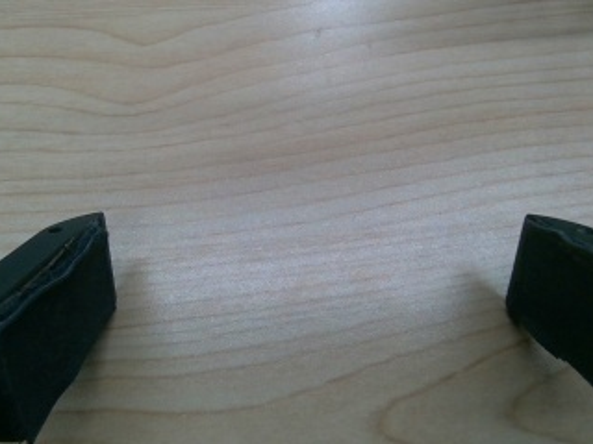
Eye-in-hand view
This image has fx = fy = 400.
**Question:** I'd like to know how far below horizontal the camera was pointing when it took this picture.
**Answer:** 66 deg

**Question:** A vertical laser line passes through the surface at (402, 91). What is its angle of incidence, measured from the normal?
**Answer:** 0 deg

